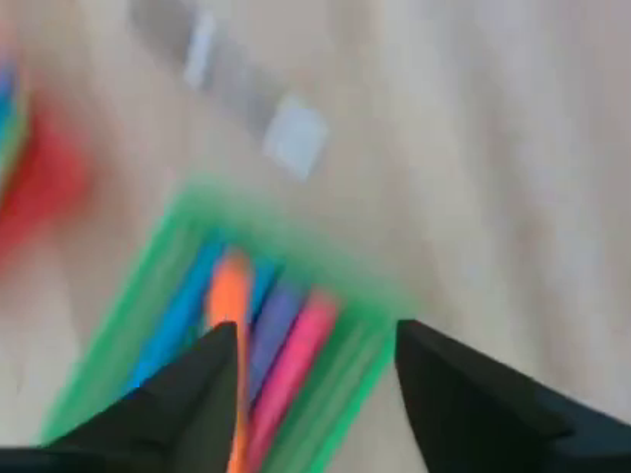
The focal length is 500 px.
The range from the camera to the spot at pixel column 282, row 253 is 0.254 m.
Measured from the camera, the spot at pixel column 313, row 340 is 0.251 m away.
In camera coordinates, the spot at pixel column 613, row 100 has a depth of 0.270 m.
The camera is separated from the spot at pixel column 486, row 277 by 0.267 m.
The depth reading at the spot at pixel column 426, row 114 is 0.267 m.
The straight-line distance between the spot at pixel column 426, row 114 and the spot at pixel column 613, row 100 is 0.094 m.
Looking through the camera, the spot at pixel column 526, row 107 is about 0.269 m away.
